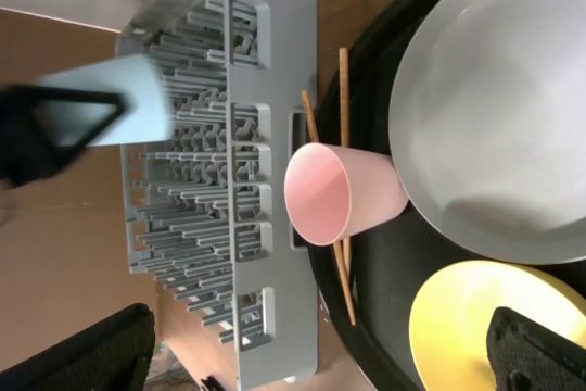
Is the horizontal gap from the yellow bowl at (475,287) to the right edge bigger than half the image width?
Answer: no
Is the horizontal gap from the yellow bowl at (475,287) to the left edge bigger than half the image width?
Answer: yes
